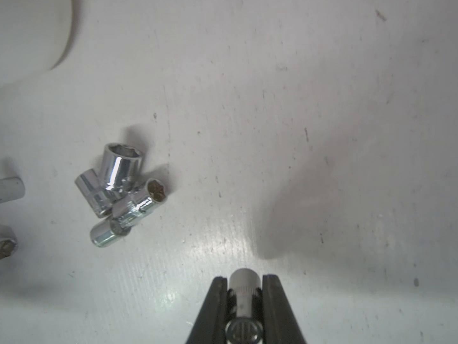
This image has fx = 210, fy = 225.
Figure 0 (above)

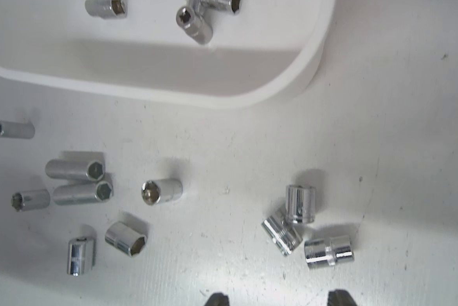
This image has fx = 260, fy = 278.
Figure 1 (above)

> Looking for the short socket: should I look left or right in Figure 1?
right
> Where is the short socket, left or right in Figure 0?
left
